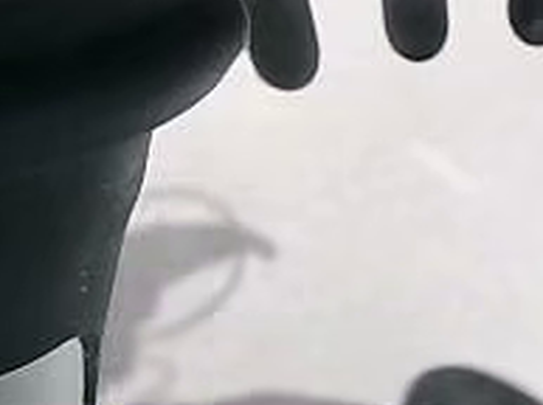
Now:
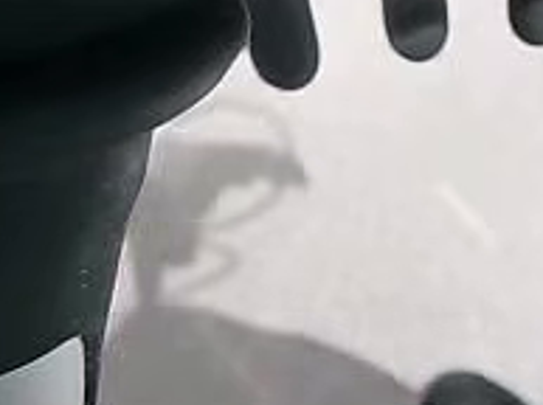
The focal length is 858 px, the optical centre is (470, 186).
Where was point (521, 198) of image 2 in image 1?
[483, 175]
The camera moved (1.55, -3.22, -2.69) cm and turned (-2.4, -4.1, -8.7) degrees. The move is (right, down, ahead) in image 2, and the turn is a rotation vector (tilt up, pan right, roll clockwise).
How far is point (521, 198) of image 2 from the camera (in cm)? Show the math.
Same point in image 1: (483, 175)
Lens distortion: small
Corrected for the turn = (483, 175) rotated by (2.4, 4.1, 8.7) degrees = (549, 146)
Parallax in y = 146 − 198 = -52 px
Pixels from centre = 146 − 186 = -40 px
Depth = (focal length × move down − pixels from centre × move ahead) ÷ parallax = (858 × (-3.22) − (-40) × (-2.69)) ÷ (-52) = (-2762.76 − 107.6) ÷ (-52) = -2870.36 ÷ (-52) = 55.2 cm
